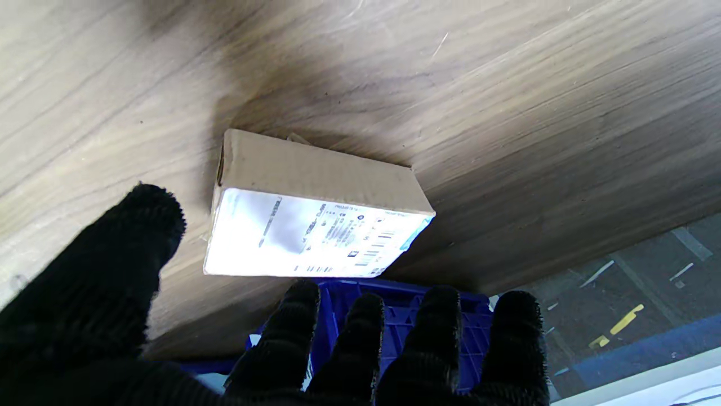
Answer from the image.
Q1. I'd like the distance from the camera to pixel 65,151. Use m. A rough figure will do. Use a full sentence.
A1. In camera coordinates, pixel 65,151 has a depth of 0.16 m.

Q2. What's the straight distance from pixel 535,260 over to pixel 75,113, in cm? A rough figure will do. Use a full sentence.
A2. Pixel 535,260 and pixel 75,113 sit about 45 cm from each other.

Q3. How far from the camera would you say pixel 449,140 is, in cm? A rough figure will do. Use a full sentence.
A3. The distance between the lens and pixel 449,140 is 20 cm.

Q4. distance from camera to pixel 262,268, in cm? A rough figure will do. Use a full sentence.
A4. Pixel 262,268 is at a depth of 18 cm.

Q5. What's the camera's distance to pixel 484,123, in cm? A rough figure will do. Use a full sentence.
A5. Pixel 484,123 appears at a camera distance of 19 cm.

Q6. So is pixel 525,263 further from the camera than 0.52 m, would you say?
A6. nope

